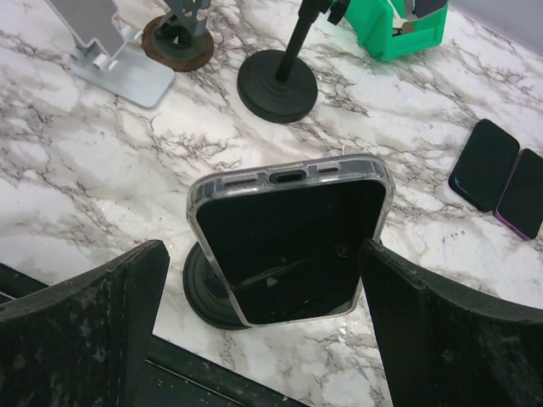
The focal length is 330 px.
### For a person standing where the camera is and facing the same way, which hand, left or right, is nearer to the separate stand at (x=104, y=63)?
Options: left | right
left

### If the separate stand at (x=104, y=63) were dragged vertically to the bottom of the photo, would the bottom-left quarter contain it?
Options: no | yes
yes

